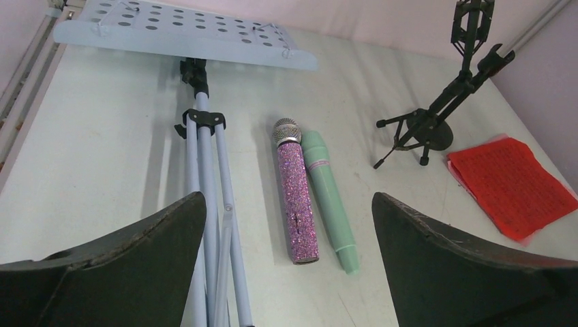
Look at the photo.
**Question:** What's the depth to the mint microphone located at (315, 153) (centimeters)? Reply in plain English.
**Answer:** The distance from the camera to the mint microphone located at (315, 153) is 47.7 cm.

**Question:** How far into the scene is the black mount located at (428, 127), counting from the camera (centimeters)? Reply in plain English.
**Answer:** Along the camera's viewing axis, the black mount located at (428, 127) is 51.8 cm out.

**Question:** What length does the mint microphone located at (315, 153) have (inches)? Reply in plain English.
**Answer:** At full length, the mint microphone located at (315, 153) measures close to 9.2 in.

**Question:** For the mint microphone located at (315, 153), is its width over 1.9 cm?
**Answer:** Yes.

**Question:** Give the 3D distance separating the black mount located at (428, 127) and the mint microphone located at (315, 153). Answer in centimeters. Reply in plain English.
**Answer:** From the black mount located at (428, 127) to the mint microphone located at (315, 153) it is 21.3 cm.

